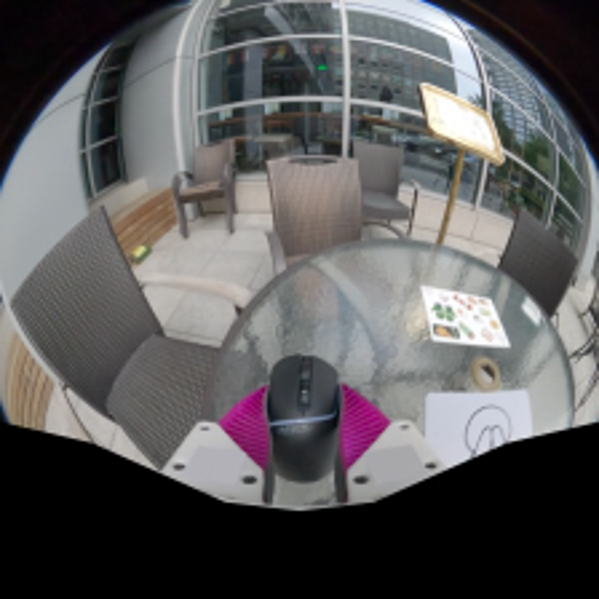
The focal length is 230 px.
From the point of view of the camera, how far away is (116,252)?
0.590 metres

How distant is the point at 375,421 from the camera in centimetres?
9.9

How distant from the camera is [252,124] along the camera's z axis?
2.216 metres

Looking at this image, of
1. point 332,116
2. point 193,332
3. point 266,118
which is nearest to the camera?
point 193,332

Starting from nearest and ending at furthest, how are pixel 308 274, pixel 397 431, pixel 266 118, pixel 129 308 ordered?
pixel 397 431, pixel 308 274, pixel 129 308, pixel 266 118

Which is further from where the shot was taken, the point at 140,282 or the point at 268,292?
the point at 140,282

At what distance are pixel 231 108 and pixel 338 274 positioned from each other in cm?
290.4

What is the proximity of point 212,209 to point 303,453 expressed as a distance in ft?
10.053

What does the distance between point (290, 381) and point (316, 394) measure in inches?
0.70

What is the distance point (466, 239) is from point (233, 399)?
3.257m

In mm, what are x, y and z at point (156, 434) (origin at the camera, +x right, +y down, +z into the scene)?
(-436, 413, 514)

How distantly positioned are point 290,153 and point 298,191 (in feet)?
6.008

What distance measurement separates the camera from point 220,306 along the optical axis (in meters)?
1.527

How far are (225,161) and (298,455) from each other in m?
2.734

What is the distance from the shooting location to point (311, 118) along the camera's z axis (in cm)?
208.2

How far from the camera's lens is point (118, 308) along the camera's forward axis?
632mm

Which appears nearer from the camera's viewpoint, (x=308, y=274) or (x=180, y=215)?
(x=308, y=274)

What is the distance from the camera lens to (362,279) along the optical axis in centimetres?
49.1

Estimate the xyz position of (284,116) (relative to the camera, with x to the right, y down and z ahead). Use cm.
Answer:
(-17.8, -213.1, 210.6)

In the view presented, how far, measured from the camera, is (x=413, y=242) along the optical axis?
623 mm

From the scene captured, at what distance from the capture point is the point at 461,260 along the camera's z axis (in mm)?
564

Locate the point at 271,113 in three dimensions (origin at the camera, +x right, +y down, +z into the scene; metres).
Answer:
(-0.337, -2.184, 2.092)

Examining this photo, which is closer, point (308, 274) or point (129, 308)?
point (308, 274)
